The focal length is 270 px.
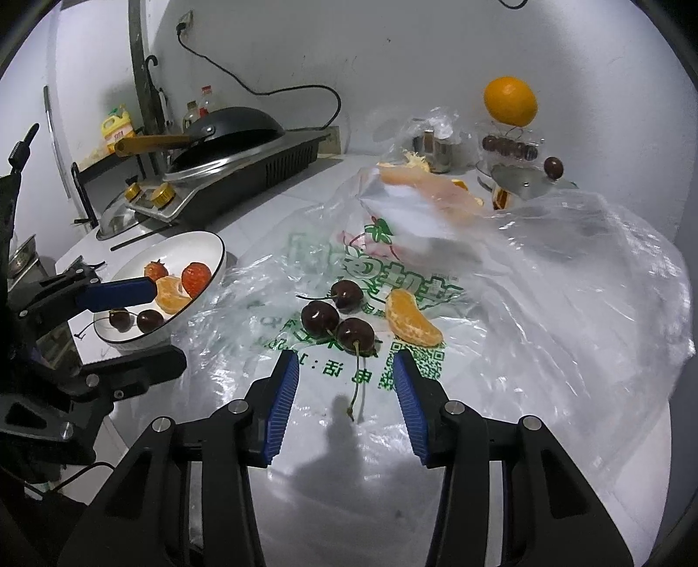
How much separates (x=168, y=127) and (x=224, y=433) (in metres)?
1.25

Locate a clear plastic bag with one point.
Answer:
(502, 297)

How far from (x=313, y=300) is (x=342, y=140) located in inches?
22.46

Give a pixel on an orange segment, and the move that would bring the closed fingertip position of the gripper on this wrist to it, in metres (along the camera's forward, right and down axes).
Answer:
(410, 321), offset (0.064, 0.047, -0.009)

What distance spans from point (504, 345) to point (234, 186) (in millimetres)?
423

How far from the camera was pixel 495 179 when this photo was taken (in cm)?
28.4

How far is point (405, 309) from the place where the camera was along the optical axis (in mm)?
202

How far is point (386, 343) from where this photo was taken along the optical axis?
20.1 cm

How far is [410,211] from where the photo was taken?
0.620ft

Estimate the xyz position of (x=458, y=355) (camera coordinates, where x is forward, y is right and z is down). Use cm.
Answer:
(18.4, 8.5, 5.3)

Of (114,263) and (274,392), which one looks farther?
(114,263)

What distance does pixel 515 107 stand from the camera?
28.6cm

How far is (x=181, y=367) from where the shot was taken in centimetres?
10.6

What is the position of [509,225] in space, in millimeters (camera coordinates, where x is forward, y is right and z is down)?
(284, 204, -74)

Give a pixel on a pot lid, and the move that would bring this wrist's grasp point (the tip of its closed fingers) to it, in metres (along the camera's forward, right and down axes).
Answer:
[530,181], offset (0.128, 0.229, -0.164)

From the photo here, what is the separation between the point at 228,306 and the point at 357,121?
1.862ft

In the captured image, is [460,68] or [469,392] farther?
[460,68]

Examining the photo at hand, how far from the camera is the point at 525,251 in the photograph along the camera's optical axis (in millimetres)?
268

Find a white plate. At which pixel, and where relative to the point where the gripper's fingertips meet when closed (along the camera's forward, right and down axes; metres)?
(210, 242), offset (0.161, -0.163, -0.087)

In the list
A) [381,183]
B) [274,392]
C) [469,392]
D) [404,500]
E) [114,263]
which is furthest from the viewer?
[114,263]

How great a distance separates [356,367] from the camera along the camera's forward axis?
0.614 ft
